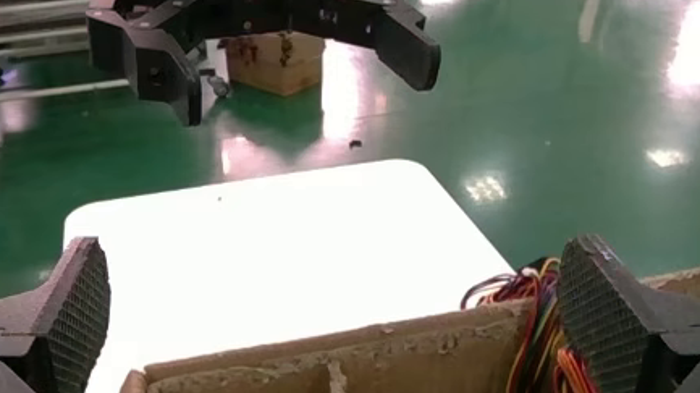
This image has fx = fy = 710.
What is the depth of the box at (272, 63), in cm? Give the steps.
Real span ≈ 44.8 cm
Endpoints: (228, 63), (320, 63)
Span in pixels = 320 − 228 = 92 px
Depth = focal length × real span / span in pixels = 710 × 44.8 / 92 = 345.7 cm
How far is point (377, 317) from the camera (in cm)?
85.0
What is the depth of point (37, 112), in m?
3.239
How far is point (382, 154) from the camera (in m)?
2.801
